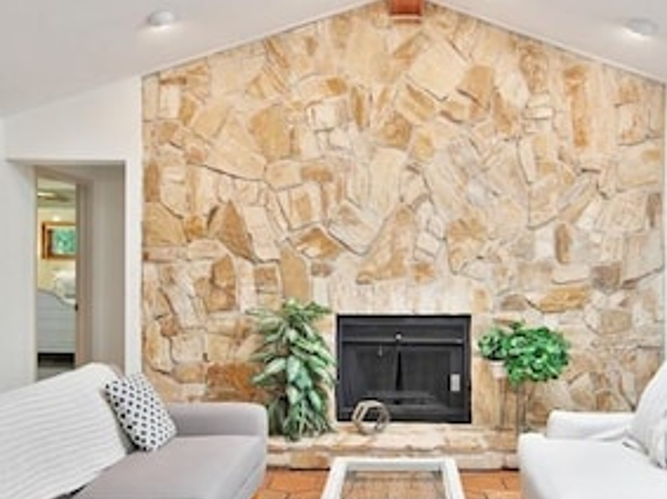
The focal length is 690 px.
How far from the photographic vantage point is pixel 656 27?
155 inches

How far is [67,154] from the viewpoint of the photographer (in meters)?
4.99

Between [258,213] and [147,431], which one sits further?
[258,213]

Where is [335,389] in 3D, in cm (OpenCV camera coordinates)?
(3, 102, 497)

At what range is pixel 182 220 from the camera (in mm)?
5020

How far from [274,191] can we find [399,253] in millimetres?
990

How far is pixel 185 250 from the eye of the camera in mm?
5019

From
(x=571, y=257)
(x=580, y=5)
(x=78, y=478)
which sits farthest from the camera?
(x=571, y=257)

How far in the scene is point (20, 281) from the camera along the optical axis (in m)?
5.08

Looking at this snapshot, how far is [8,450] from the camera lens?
102 inches

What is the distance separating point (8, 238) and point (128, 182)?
0.90 metres

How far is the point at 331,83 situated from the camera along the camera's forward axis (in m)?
4.98

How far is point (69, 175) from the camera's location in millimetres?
5905

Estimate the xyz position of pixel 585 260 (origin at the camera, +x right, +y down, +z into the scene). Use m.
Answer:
(1.82, 0.08, 4.80)

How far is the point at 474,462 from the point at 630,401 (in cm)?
131

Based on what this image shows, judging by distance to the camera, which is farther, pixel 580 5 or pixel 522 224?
pixel 522 224

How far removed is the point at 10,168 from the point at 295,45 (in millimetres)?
2168

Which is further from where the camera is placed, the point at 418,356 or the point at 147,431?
the point at 418,356

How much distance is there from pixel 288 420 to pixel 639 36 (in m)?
3.32

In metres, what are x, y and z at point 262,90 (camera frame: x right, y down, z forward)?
(-0.48, -1.13, 5.01)

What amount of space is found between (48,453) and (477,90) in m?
3.58

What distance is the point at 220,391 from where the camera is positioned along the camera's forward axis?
4962 millimetres

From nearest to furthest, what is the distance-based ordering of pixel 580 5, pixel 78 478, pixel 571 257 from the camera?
pixel 78 478, pixel 580 5, pixel 571 257
